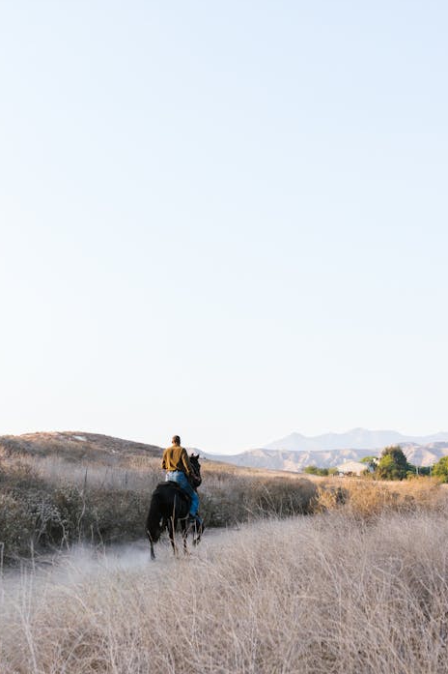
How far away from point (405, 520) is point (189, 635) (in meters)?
7.20

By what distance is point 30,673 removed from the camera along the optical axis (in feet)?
16.2

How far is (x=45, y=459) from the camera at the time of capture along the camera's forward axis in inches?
1150

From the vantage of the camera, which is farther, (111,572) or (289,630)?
(111,572)

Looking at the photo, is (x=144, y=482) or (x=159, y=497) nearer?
(x=159, y=497)

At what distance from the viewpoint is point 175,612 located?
5641mm

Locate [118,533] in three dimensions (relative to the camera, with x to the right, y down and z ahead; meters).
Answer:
(-2.58, 4.80, 17.42)

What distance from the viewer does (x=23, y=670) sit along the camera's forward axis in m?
5.03

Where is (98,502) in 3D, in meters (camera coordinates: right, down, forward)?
(-3.31, 4.37, 18.72)

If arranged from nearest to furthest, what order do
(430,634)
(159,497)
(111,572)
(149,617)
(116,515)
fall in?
1. (430,634)
2. (149,617)
3. (111,572)
4. (159,497)
5. (116,515)

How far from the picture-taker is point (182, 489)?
1271 cm

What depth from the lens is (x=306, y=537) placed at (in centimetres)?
892

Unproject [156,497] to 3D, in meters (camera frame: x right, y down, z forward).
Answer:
(-1.19, 2.85, 12.61)

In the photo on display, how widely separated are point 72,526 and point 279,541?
29.2 ft

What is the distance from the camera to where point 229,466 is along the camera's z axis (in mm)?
51856

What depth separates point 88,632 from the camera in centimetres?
553

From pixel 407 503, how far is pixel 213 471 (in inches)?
761

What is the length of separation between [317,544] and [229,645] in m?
2.80

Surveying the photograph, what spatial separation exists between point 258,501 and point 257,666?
71.2 feet

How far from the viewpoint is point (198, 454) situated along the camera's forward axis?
44.3ft

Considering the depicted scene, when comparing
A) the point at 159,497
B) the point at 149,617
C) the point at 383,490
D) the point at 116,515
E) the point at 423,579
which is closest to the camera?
the point at 149,617

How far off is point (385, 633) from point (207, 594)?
2.13 metres

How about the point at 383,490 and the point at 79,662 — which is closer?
the point at 79,662
